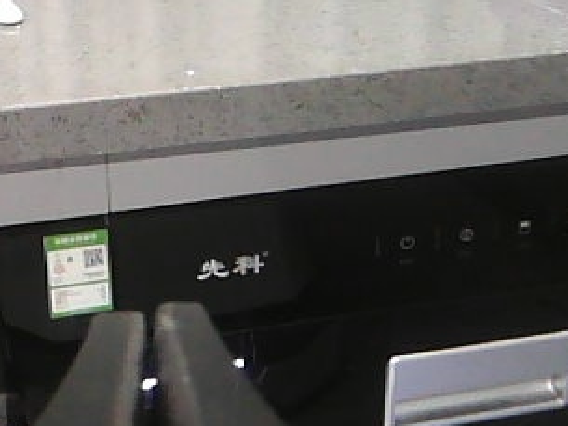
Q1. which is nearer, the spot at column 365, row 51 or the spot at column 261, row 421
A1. spot at column 261, row 421

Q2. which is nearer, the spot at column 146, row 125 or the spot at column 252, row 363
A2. spot at column 146, row 125

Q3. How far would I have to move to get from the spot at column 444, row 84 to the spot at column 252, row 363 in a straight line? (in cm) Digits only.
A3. 24.9

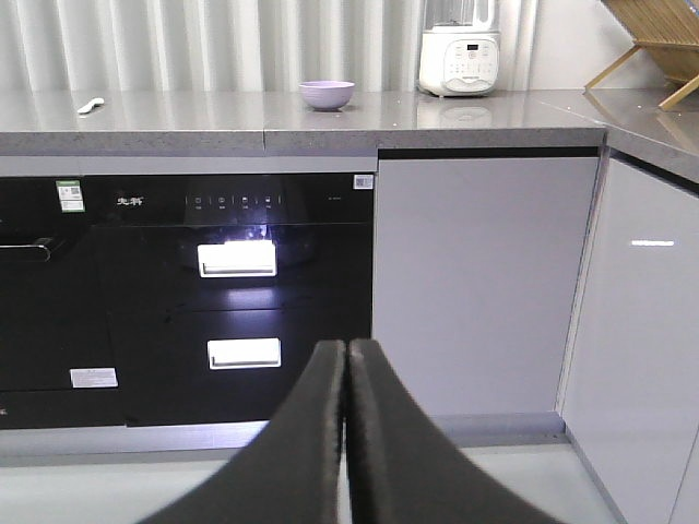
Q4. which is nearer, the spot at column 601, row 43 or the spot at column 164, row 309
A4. spot at column 164, row 309

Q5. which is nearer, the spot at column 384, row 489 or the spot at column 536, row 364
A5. spot at column 384, row 489

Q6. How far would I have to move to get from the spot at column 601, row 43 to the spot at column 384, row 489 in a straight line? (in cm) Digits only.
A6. 182.7

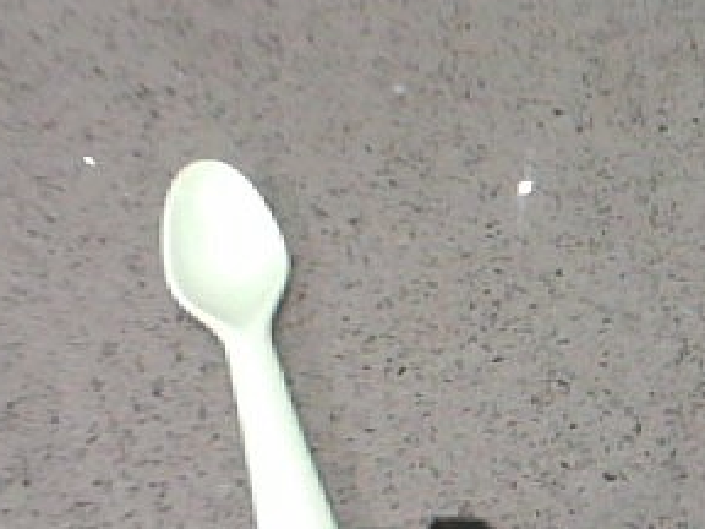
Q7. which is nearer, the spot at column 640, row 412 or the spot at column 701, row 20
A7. spot at column 640, row 412

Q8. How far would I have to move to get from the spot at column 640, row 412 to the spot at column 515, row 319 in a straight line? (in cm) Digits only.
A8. 4.3

